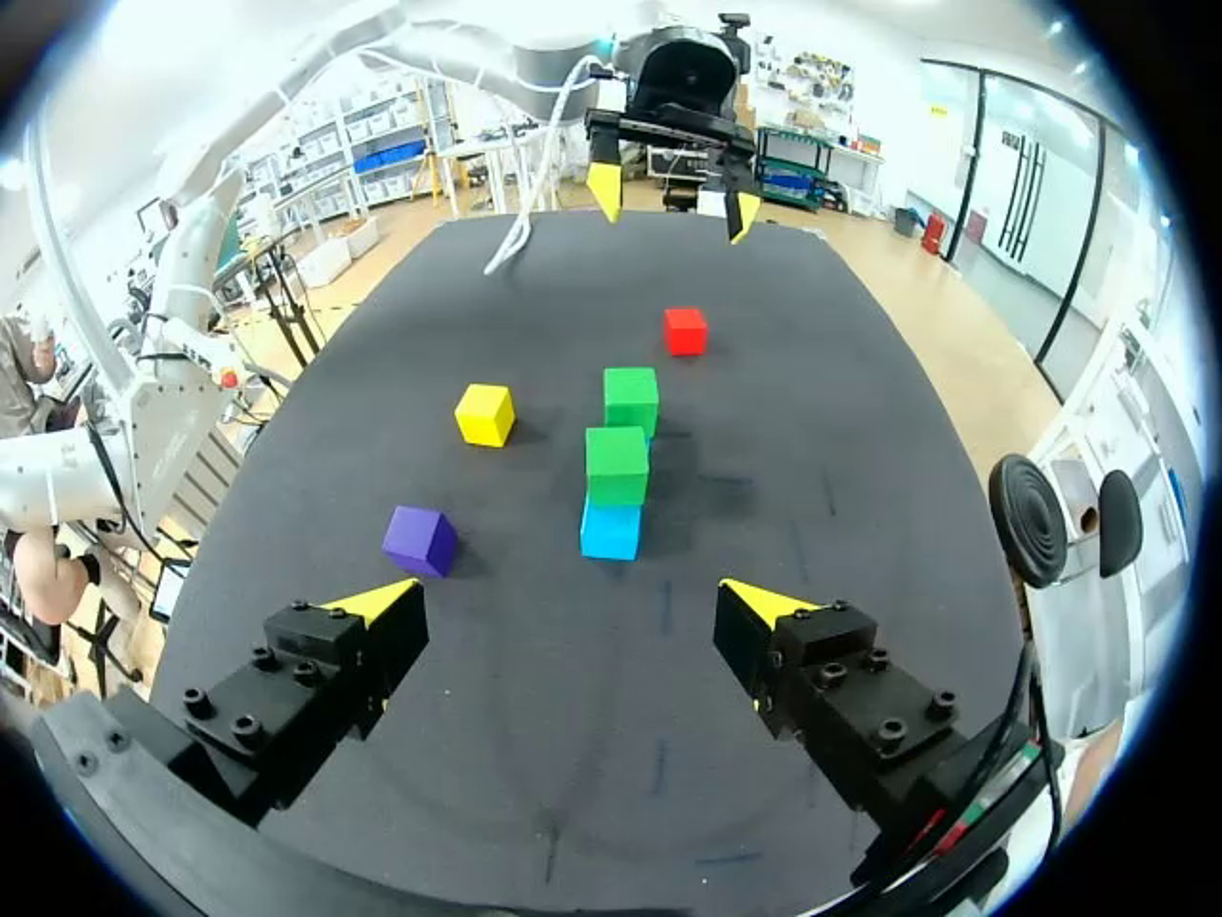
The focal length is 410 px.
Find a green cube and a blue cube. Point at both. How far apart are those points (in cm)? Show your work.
Green cube: pixel (617, 453), depth ≈ 19.6 cm
Blue cube: pixel (608, 526), depth ≈ 20.8 cm
Difference across the image ≈ 3.8 cm
Depth difference = 20.8 - 19.6 = 1.2 cm
Distance = √(difference across the image² + depth difference²) = √(3.8² + 1.2²) = 4.0 cm
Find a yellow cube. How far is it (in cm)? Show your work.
Position in the image: (485, 409)
Edge pixels: (484, 384), (484, 446)
Span in pixels = 446 - 384 = 62 px
Actual span ≈ 4.3 cm
Distance from the camera = focal length · actual span / span in pixels = 410 · 4.3 / 62 = 28.4 cm
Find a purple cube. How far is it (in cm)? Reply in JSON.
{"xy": [422, 539], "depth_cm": 20.2}
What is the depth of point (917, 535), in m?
0.207
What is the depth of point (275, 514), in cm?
24.8
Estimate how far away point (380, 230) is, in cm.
299.7
